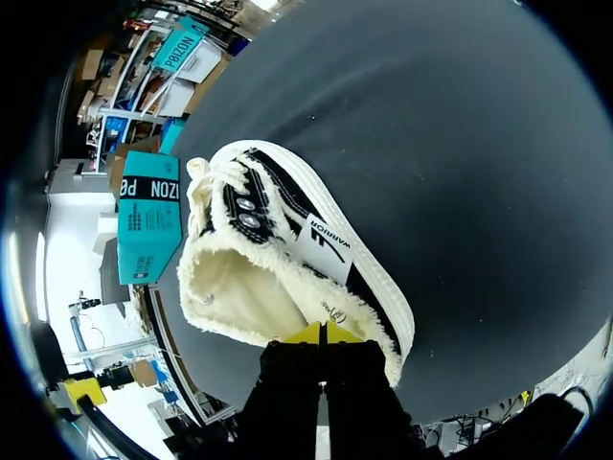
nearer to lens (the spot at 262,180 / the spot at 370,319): the spot at 370,319
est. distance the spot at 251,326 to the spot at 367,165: 14.3 centimetres
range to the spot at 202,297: 10.1 centimetres
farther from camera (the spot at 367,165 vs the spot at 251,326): the spot at 367,165
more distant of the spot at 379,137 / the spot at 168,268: the spot at 168,268
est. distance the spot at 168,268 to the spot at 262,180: 47.3 centimetres
